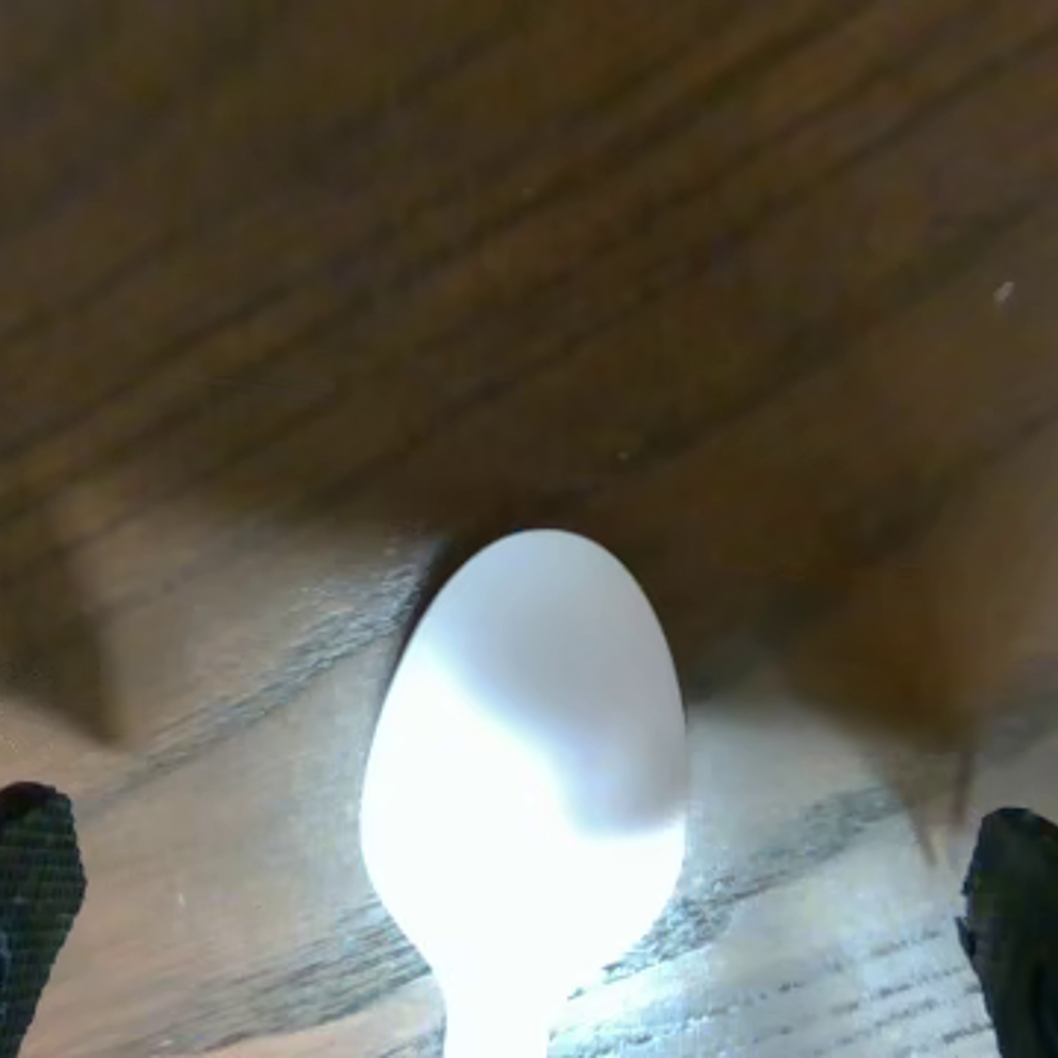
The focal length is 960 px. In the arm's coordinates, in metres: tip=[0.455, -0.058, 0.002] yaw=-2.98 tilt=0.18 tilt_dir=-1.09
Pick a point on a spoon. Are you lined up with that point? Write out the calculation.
Spoon: pixel (527, 762)
Where the gripper would land: (516, 841)
Gap right in the picture ≈ 0.002 m
Gap up in the picture ≈ 0.010 m
Picture right, in the arm's axes = (cos(yaw), sin(yaw)) = (cos(-2.98), sin(-2.98)) = (-0.987, -0.161)
Picture up, in the arm's axes = (-sin(yaw), cos(yaw)) = (0.161, -0.987)
Move = gap right × picture right + gap up × picture up = 0.002 × (-0.987, -0.161) + 0.010 × (0.161, -0.987) = (0.000, -0.010) m
Goal = tip + move = (0.455, -0.058) + (0.000, -0.010) = (0.455, -0.068) m
Length of the move = √(0.000² + (-0.010)²) = 0.010 m
Lined up (within 0.02 m)? 0.010 < 0.02, so yes
